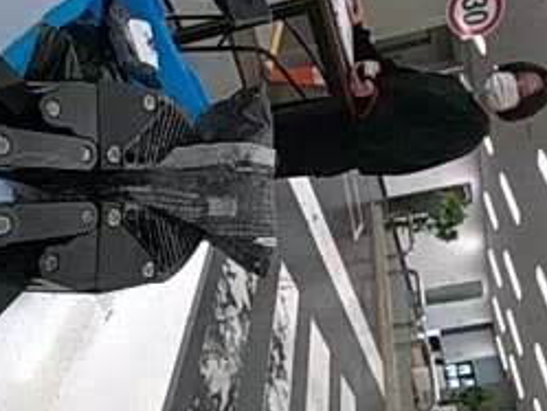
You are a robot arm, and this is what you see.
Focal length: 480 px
Work out how far pixel (x=462, y=361) is from the camera's viewpoint.
1. 4.45 meters 2. 16.26 meters 3. 2.33 meters 4. 8.51 meters

4. 8.51 meters

Work out how far pixel (x=69, y=341) is from the camera's viewpoint.
1. 0.16 meters 2. 0.24 meters 3. 0.34 meters 4. 0.50 meters

4. 0.50 meters

Work out how far pixel (x=378, y=192) is from the camera's viewpoint.
1. 0.78 meters 2. 3.71 meters 3. 8.11 meters 4. 1.70 meters

3. 8.11 meters

Work out how far pixel (x=82, y=38) is from the camera's viewpoint.
1. 0.23 meters 2. 0.36 meters 3. 0.87 meters 4. 0.56 meters

4. 0.56 meters

Work out how far pixel (x=236, y=372) is from the camera's viewpoint.
1. 1.45 meters 2. 0.83 meters 3. 4.49 meters 4. 2.55 meters

4. 2.55 meters

Work out how far pixel (x=471, y=192) is from the camera's viewpoint.
1. 7.60 meters 2. 3.89 meters

1. 7.60 meters

So how far away from us is pixel (x=91, y=337) in this picture?
1. 1.93 meters 2. 1.01 meters 3. 0.53 meters

3. 0.53 meters

